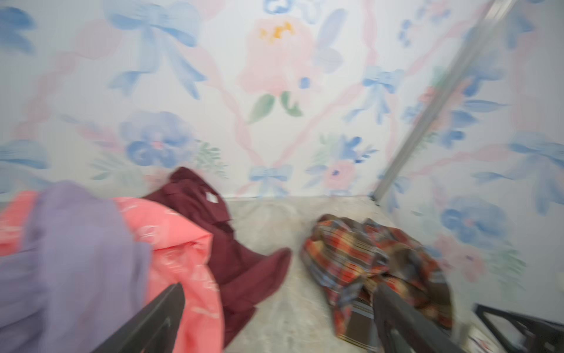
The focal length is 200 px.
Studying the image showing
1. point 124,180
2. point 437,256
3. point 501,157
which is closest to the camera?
point 124,180

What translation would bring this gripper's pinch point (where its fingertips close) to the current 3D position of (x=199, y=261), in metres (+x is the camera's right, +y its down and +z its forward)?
(-0.127, 0.070, 0.225)

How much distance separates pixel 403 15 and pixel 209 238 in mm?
648

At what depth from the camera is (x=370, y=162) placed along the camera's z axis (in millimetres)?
748

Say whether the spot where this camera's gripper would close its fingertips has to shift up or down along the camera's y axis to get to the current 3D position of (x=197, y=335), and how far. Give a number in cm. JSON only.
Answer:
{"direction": "down", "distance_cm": 13.1}

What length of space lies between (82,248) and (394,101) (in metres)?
0.783

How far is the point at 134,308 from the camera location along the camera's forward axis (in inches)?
9.63

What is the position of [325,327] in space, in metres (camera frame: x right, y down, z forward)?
(0.093, 0.266, 0.384)

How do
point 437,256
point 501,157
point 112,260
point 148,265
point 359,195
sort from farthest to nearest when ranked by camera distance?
1. point 359,195
2. point 437,256
3. point 501,157
4. point 148,265
5. point 112,260

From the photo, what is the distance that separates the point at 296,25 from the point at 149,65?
12.11 inches

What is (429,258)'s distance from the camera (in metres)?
0.465

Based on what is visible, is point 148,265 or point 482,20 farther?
point 482,20

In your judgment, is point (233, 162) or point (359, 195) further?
point (359, 195)

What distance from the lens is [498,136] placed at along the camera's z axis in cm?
53.1

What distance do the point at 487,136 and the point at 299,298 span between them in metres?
0.660

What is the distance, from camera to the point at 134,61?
365 mm

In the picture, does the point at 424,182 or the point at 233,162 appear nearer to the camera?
the point at 233,162

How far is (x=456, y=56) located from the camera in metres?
0.593

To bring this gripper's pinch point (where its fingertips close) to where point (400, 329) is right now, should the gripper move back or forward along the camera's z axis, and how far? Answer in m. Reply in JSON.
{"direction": "back", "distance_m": 0.021}

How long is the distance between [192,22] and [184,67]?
0.074 metres

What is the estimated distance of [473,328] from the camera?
0.450m

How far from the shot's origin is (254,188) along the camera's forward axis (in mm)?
630

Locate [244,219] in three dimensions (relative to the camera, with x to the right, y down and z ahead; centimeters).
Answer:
(-9.1, 9.7, 54.0)

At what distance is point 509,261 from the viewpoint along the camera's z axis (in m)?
0.509

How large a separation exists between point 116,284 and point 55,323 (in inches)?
2.39

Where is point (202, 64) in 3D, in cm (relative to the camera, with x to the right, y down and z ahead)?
(-15.4, -22.3, 40.3)

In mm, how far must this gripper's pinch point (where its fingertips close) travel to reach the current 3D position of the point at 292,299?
363
